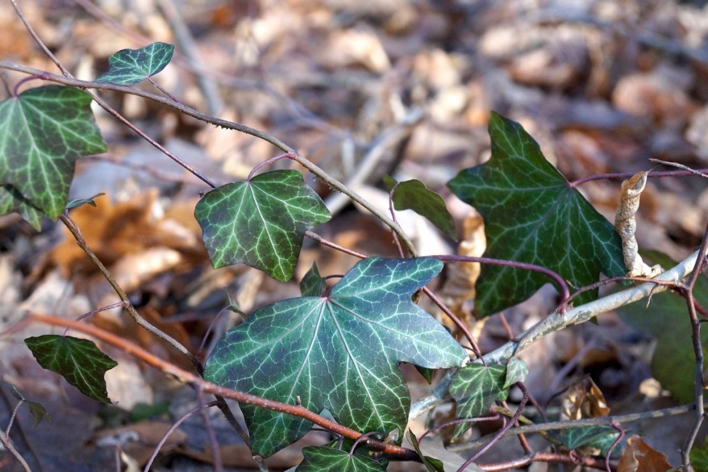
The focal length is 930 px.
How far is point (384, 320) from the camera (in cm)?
26.4
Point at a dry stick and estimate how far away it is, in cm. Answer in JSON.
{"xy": [219, 389], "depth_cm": 23.6}
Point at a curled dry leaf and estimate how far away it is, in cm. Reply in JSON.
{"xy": [630, 226], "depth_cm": 28.2}
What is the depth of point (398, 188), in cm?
30.2
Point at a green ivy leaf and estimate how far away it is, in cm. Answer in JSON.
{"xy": [335, 353], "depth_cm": 26.2}
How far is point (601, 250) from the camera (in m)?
0.30
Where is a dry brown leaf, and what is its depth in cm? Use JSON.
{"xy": [583, 401], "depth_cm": 32.5}
